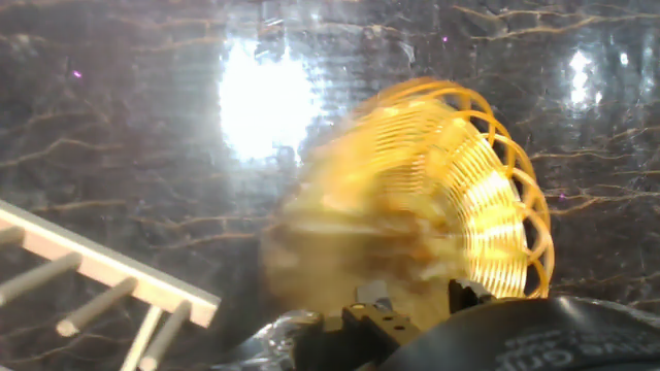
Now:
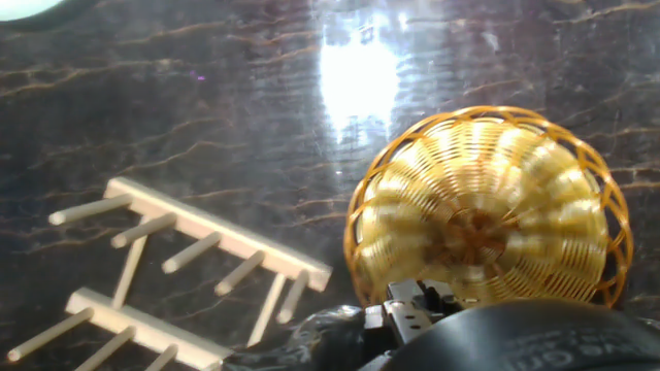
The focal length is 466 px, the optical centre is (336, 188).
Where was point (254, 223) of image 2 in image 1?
[127, 241]
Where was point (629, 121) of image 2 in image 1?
[539, 145]
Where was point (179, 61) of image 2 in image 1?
[42, 39]
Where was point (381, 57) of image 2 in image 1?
[290, 56]
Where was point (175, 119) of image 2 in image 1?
[32, 109]
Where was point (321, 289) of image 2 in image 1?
[205, 323]
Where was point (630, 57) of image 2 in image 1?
[542, 80]
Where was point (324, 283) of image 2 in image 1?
[209, 317]
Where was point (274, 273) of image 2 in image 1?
[148, 305]
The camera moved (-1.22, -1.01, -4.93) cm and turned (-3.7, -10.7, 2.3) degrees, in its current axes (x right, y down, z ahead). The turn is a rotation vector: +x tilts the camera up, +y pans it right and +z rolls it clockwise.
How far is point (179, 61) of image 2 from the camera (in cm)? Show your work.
Match in image 1: (42, 39)
Lens distortion: small
Corrected for the turn = (42, 39) rotated by (3.7, 10.7, -2.3) degrees = (142, 30)
Parallax in x = 142 − 179 = -37 px
Pixels from centre = 142 − 336 = -194 px
Depth = (focal length × move right − pixels from centre × move ahead) / parallax = (466 × (-1.22) − (-194) × (-4.93)) / (-37) = (-568.52 − 956.42) / (-37) = -1524.94 / (-37) = 41.2 cm
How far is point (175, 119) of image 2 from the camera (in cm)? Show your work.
Match in image 1: (32, 109)
Lens distortion: small
Corrected for the turn = (32, 109) rotated by (3.7, 10.7, -2.3) degrees = (138, 96)
Parallax in x = 138 − 175 = -37 px
Pixels from centre = 138 − 336 = -198 px
Depth = (focal length × move right − pixels from centre × move ahead) / parallax = (466 × (-1.22) − (-198) × (-4.93)) / (-37) = (-568.52 − 976.14) / (-37) = -1544.66 / (-37) = 41.7 cm
